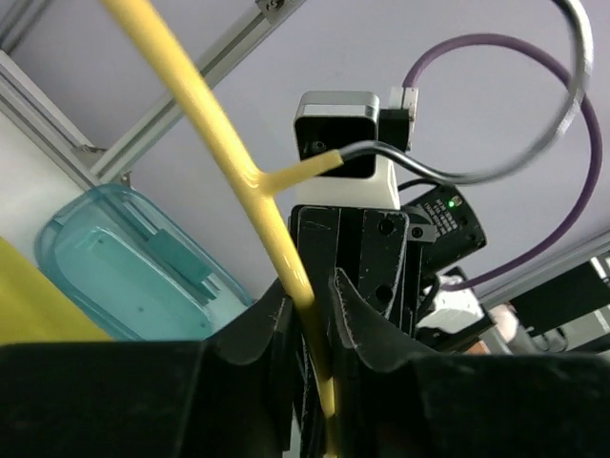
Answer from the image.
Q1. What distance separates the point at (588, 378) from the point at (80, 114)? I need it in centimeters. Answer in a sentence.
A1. The distance separating the point at (588, 378) and the point at (80, 114) is roughly 91.4 cm.

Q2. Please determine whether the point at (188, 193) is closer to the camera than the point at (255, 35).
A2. nope

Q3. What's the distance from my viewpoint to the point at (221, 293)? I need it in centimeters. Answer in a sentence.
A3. Relative to the camera, the point at (221, 293) sits at a depth of 76.6 cm.

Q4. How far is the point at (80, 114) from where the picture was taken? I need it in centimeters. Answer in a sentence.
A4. Along the camera's viewing axis, the point at (80, 114) is 75.8 cm out.

